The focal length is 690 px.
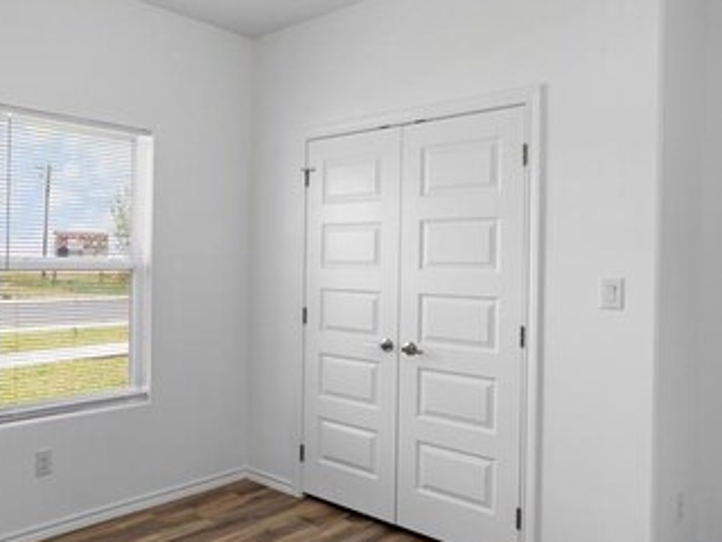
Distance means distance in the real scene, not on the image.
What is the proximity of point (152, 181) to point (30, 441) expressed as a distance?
1.50m

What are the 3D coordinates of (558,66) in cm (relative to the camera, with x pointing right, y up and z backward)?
(82, 88, -320)

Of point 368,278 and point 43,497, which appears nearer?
point 43,497

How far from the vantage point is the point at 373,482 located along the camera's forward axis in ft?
12.4

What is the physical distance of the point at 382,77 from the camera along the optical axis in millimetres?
3732

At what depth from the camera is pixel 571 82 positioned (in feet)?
10.4

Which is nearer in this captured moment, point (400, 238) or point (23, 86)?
point (23, 86)

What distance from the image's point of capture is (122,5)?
3468 millimetres

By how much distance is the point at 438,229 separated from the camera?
351 cm

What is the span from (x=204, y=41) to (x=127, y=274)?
1.45 m

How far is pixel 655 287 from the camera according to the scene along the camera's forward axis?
297 centimetres

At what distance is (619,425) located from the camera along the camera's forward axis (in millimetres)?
3041

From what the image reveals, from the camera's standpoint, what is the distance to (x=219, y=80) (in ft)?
13.3

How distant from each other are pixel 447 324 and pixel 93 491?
6.50 feet

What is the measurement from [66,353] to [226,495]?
1307 mm

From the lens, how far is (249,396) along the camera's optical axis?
14.1ft

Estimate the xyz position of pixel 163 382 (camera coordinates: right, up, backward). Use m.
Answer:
(-1.11, -0.63, -3.73)

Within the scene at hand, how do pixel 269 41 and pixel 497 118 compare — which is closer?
pixel 497 118

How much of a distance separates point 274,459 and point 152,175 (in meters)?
1.86

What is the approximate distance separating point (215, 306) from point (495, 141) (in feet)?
5.94

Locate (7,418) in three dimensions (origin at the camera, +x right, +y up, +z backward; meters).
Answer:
(-1.67, -0.71, -3.03)
